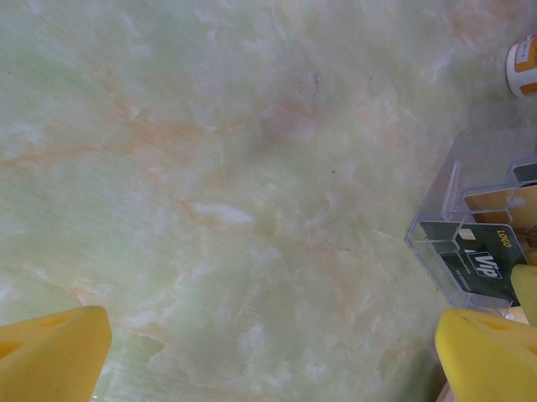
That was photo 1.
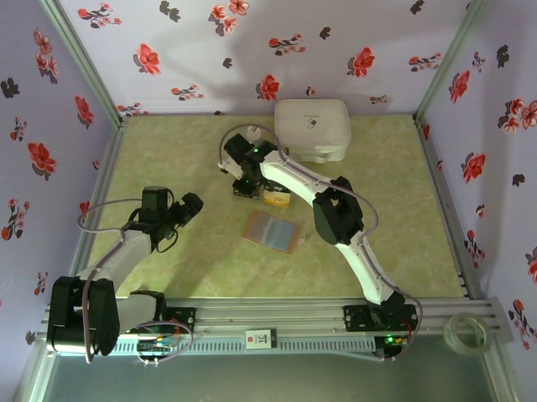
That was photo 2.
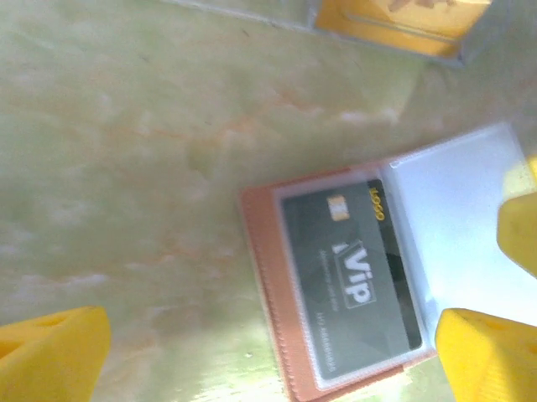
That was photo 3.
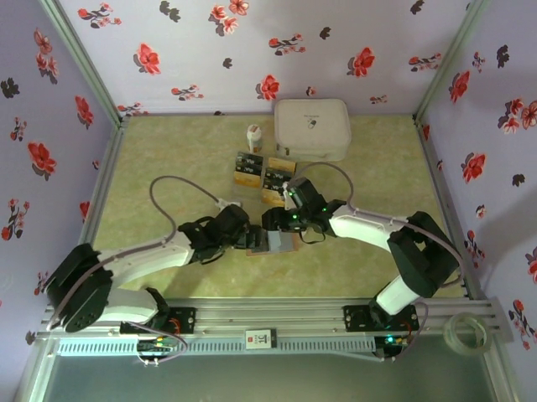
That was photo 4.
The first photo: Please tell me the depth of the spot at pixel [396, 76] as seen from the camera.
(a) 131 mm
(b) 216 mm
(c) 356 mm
(b) 216 mm
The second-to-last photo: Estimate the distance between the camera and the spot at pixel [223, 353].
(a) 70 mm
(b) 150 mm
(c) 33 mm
(b) 150 mm
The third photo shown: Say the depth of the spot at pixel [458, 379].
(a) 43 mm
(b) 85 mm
(b) 85 mm
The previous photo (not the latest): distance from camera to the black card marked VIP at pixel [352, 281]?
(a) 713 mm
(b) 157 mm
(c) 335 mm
(b) 157 mm
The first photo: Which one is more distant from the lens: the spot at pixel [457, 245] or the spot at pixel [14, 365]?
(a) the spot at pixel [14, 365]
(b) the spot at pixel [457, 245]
(b) the spot at pixel [457, 245]
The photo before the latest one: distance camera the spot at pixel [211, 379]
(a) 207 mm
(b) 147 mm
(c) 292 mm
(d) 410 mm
(b) 147 mm
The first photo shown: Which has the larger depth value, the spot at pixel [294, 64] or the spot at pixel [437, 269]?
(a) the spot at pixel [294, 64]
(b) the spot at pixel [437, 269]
(b) the spot at pixel [437, 269]
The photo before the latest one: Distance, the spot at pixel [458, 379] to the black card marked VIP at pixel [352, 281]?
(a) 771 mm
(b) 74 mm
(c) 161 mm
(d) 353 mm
(b) 74 mm
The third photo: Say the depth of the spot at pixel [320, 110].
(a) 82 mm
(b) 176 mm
(b) 176 mm
